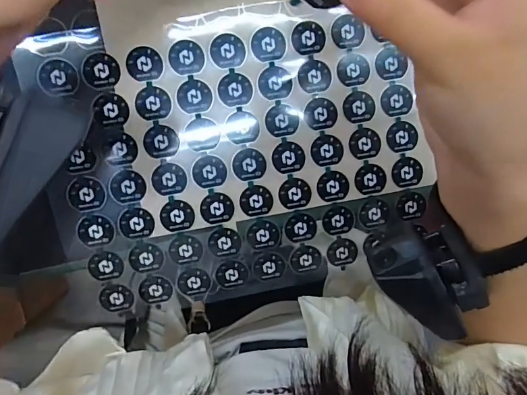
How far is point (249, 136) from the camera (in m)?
0.276
